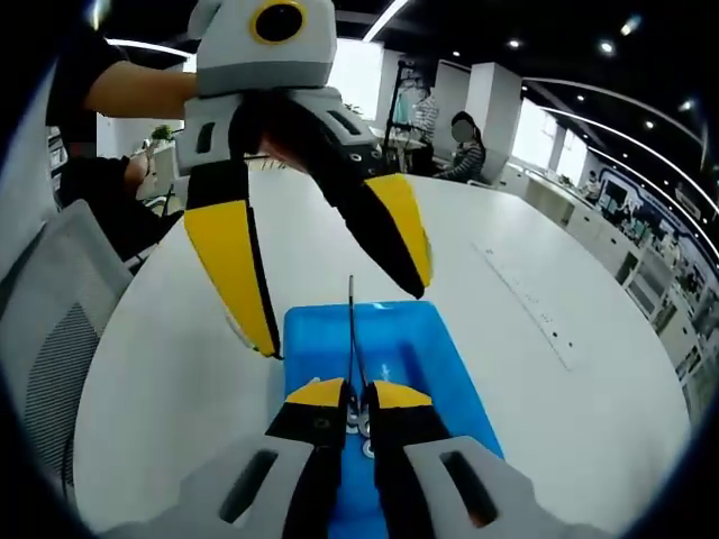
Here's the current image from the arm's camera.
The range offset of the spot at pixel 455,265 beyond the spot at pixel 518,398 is 17cm.
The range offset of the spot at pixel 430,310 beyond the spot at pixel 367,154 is 10cm.
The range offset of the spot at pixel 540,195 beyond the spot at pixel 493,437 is 211cm.
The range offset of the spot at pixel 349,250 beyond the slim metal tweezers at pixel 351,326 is 15cm.
